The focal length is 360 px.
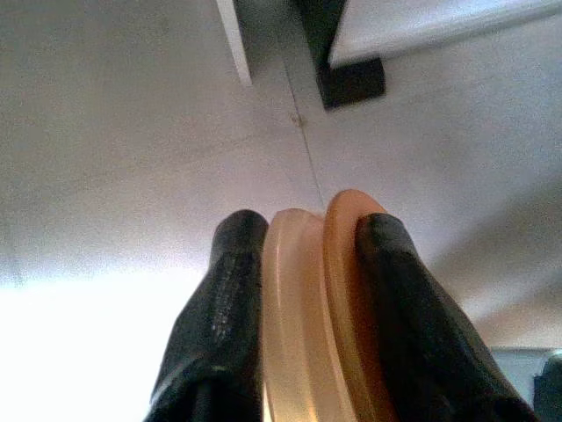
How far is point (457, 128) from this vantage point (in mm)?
652

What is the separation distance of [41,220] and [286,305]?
2.411 ft

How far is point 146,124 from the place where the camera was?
2.124ft

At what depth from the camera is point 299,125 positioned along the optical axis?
2.121 ft

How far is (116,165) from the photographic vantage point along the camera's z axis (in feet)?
2.132

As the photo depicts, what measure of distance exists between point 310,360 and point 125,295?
0.674 meters

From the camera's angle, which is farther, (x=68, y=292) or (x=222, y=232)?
(x=68, y=292)

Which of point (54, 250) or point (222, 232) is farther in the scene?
point (54, 250)

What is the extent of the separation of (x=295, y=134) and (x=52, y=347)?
24.02 inches

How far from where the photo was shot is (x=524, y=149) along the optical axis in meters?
0.659

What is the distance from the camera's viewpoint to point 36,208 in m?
0.655

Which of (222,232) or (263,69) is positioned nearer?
(222,232)

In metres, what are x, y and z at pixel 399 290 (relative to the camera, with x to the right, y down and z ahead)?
(0.022, 0.016, 0.068)

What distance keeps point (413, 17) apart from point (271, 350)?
2.018ft

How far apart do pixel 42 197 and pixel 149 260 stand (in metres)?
0.231

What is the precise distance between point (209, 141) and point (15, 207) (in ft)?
1.257

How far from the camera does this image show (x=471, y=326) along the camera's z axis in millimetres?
66

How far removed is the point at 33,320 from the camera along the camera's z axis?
2.186ft

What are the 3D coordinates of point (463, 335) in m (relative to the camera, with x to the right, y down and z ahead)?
(0.030, 0.021, 0.060)

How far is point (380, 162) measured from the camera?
25.65 inches

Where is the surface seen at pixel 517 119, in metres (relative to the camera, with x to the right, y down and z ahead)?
(0.433, -0.168, 0.657)
